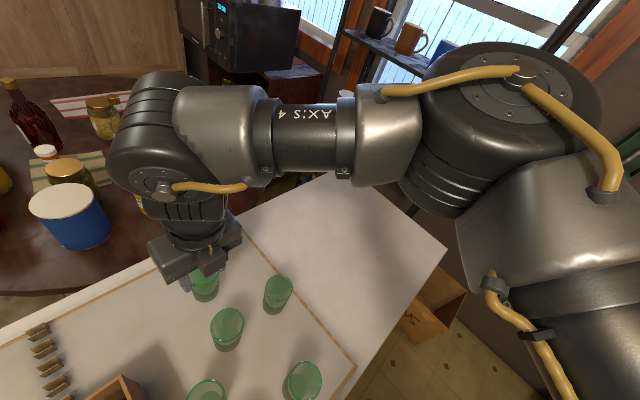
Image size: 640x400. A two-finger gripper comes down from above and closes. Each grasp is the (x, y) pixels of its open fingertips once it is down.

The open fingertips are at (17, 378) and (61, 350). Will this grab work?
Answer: No

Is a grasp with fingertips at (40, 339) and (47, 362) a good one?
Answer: No

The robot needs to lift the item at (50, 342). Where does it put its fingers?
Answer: [[11, 364], [75, 335]]

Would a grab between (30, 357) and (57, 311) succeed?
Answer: No

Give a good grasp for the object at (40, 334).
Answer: [[23, 334], [56, 331]]

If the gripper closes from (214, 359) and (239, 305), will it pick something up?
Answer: Yes

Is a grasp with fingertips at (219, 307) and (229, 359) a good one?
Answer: Yes

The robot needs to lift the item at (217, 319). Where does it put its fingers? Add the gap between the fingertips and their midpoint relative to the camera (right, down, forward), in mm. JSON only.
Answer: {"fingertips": [[203, 335], [249, 326]], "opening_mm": 70, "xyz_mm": [-152, 214, 397]}

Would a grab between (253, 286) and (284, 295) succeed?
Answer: No

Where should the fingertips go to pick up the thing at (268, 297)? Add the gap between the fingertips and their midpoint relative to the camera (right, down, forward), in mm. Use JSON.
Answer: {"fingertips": [[258, 294], [289, 313]], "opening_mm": 67, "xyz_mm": [-85, 190, 445]}

